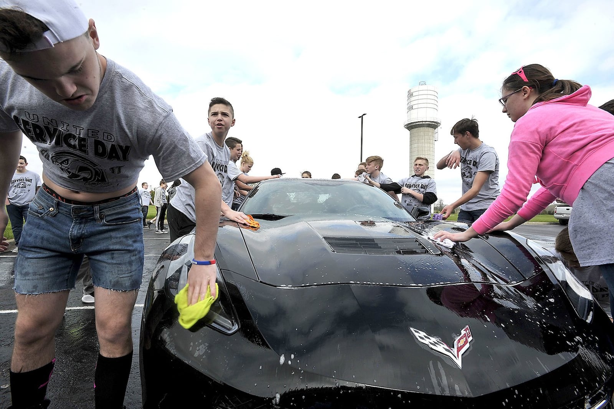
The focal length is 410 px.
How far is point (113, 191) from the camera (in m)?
1.69
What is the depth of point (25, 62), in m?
1.18
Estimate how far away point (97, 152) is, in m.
1.53
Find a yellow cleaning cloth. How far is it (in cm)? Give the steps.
Pixel: (193, 309)
Edges: (179, 317), (218, 289)
Apparent size = √((218 - 179)² + (317 - 289)²) = 48 px
True size ≈ 16.6 cm
Depth = focal length · true size / apparent size = 410 · 16.6 / 48 = 141.8 cm
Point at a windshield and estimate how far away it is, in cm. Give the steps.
Pixel: (322, 200)
Edges: (247, 196), (414, 219)
Apparent size = √((414 - 247)² + (219 - 196)²) = 169 px
True size ≈ 115.1 cm
Depth = focal length · true size / apparent size = 410 · 115.1 / 169 = 279.2 cm
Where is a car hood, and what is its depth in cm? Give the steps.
Pixel: (370, 254)
Edges: (218, 244), (540, 269)
Apparent size = √((540 - 218)² + (269 - 244)²) = 323 px
True size ≈ 138.0 cm
Depth = focal length · true size / apparent size = 410 · 138.0 / 323 = 175.2 cm
